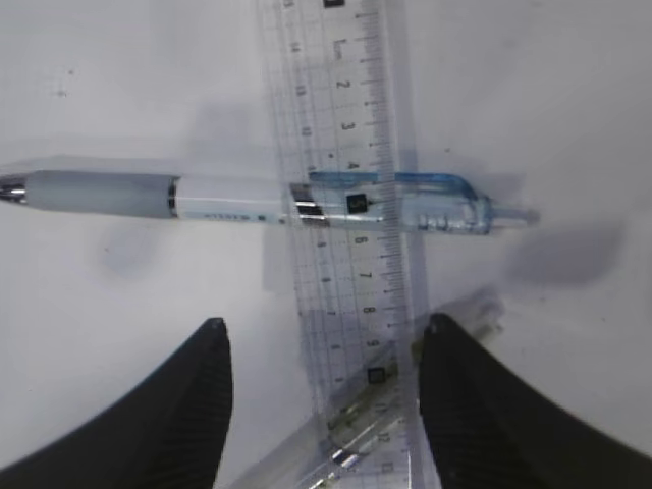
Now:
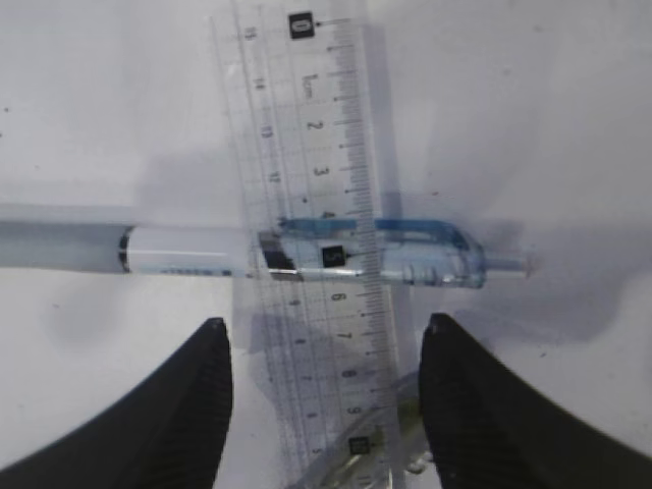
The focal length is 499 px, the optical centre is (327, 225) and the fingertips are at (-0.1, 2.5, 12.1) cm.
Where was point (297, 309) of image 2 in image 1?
[324, 251]
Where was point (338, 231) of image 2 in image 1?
[361, 182]
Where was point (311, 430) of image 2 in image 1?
[334, 361]
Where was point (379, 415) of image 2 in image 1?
[395, 347]
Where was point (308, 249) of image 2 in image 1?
[334, 197]
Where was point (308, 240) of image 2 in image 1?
[334, 190]
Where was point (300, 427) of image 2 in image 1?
[325, 358]
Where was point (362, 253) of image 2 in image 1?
[382, 200]
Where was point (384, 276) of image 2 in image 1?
[402, 222]
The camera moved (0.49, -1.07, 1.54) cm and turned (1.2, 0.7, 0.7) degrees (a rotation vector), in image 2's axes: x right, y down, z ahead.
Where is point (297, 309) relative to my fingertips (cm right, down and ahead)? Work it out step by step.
Same point in image 1: (324, 251)
Lens distortion: small
Corrected for the turn = (324, 251) rotated by (-1.2, -0.7, -0.7) degrees = (318, 262)
Parallax in y = 262 - 309 = -47 px
Pixels from centre = 262 - 225 = 37 px
Depth = (focal length * move down - pixels from centre * move ahead) / parallax = (499 * (-1.07) - 37 * 1.54) / (-47) = (-533.93 - 56.98) / (-47) = -590.91 / (-47) = 12.6 cm
Right of the camera = (x - centre x) * depth / focal length = (297 - 327) * 12.6 / 499 = -0.8 cm
Down from the camera = (y - centre y) * depth / focal length = (309 - 225) * 12.6 / 499 = 2.1 cm
Offset = (right, down, depth) - fingertips = (-0.8, 2.1, 12.6) - (-0.1, 2.5, 12.1) = (-0.7, -0.4, 0.5) cm
Would closing now pinch that exact spot? maybe
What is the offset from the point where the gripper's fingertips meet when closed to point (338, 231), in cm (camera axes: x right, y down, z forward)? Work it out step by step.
Same point in image 1: (361, 182)
Lens distortion: small
Corrected for the turn = (361, 182) rotated by (-1.2, -0.7, -0.7) degrees = (354, 192)
Parallax in y = 192 - 231 = -39 px
Pixels from centre = 192 - 225 = -33 px
Depth = (focal length * move down - pixels from centre * move ahead) / parallax = (499 * (-1.07) - (-33) * 1.54) / (-39) = (-533.93 - (-50.82)) / (-39) = -483.11 / (-39) = 12.4 cm
Right of the camera = (x - centre x) * depth / focal length = (338 - 327) * 12.4 / 499 = 0.3 cm
Down from the camera = (y - centre y) * depth / focal length = (231 - 225) * 12.4 / 499 = 0.1 cm
Offset = (right, down, depth) - fingertips = (0.3, 0.1, 12.4) - (-0.1, 2.5, 12.1) = (0.4, -2.4, 0.3) cm
Would closing now pinch that exact spot? no
